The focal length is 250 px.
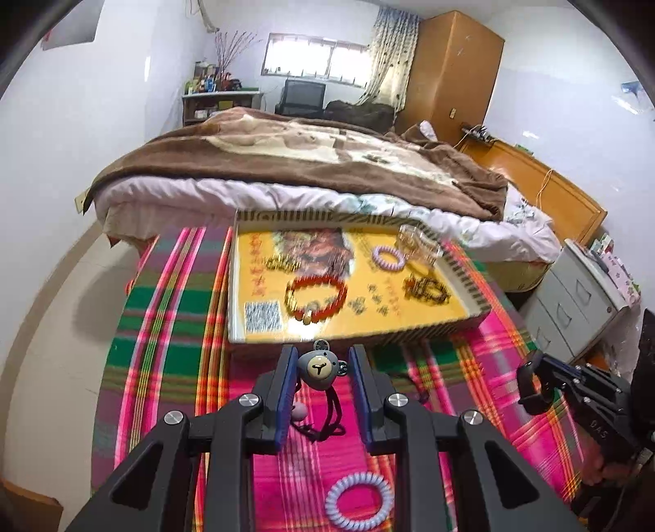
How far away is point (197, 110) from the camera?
179.2cm

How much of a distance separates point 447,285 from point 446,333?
105 millimetres

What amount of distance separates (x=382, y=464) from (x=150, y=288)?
1.031ft

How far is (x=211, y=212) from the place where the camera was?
22.84 inches

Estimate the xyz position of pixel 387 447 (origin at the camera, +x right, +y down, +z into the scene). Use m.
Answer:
(0.019, 0.048, 0.062)

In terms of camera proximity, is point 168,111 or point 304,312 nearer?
point 304,312

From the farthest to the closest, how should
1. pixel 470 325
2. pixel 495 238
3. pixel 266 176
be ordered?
pixel 495 238, pixel 266 176, pixel 470 325

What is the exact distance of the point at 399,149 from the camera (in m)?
1.45

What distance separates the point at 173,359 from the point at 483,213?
109.6 centimetres

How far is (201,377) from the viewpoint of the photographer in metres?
0.20

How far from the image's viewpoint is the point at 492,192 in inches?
40.30

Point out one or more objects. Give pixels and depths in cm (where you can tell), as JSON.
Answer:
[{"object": "plaid cloth", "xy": [172, 327], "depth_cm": 22.8}, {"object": "pale bead", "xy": [299, 410]}, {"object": "grey bear charm", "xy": [317, 365], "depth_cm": 11.8}, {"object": "small gold chain", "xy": [282, 262]}]

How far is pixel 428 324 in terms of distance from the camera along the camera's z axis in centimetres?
25.1

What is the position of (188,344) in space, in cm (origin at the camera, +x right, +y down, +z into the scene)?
(-13.6, 5.8, 22.0)

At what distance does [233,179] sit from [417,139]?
1724mm

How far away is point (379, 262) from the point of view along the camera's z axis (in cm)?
35.6

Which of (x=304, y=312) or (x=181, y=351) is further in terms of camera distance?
(x=304, y=312)

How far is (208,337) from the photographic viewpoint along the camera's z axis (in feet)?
0.76
